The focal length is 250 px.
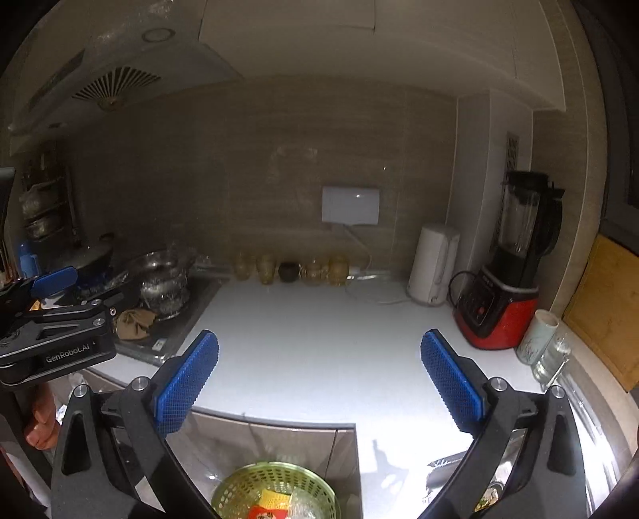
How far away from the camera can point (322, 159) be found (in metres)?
0.750

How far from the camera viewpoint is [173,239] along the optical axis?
86.5 cm

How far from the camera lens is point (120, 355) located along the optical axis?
445 millimetres

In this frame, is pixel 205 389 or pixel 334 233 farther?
pixel 334 233

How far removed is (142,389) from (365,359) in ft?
1.754

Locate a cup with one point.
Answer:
(536, 337)

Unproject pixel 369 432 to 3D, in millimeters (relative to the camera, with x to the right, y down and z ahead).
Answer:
(91, 302, 358)

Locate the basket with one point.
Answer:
[276, 489]

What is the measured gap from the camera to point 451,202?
781 mm

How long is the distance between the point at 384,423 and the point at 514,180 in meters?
0.613

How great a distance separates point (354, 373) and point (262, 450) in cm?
30.7

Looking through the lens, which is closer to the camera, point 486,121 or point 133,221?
point 486,121

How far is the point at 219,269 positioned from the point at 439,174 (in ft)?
2.906

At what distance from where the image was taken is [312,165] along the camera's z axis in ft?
2.490

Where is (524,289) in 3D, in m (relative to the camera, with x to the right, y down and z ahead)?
(0.526, 0.067, 0.463)

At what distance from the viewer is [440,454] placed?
0.960 ft

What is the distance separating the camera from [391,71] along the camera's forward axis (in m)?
0.536

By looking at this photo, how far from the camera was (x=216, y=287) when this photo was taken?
0.797 m
